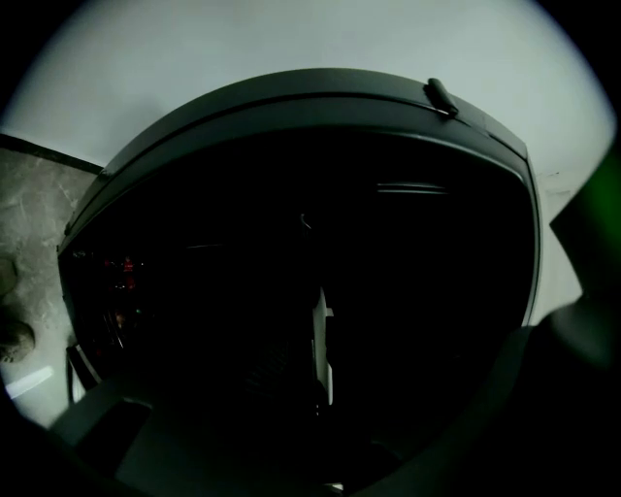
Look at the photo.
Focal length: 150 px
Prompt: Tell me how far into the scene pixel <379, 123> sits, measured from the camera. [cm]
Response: 3.4cm.

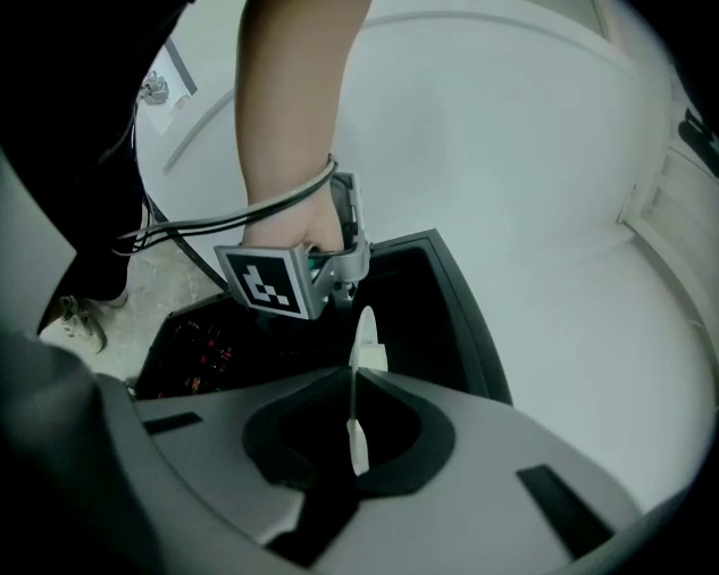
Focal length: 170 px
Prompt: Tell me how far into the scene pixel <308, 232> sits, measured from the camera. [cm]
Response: 11.4cm.

